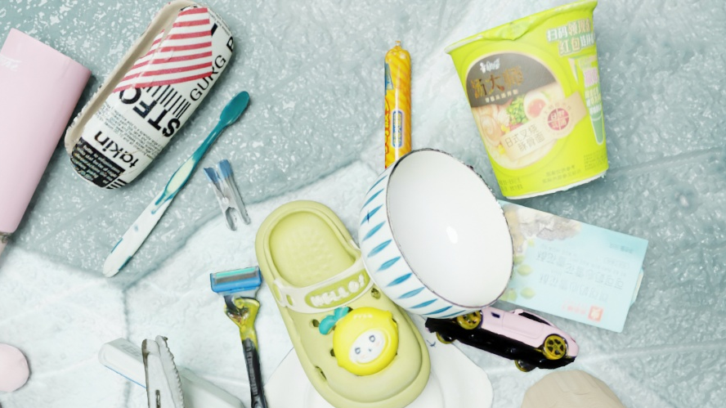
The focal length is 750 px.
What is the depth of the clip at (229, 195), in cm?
60.9
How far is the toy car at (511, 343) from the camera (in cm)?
59.0
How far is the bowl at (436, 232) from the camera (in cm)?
52.3
